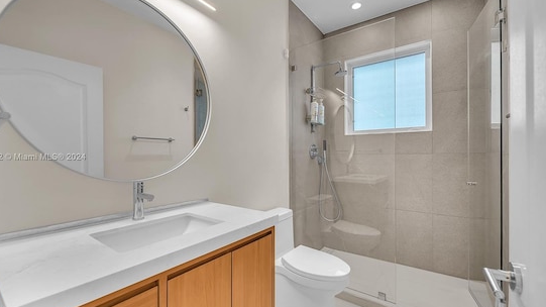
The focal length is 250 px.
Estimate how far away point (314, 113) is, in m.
2.31
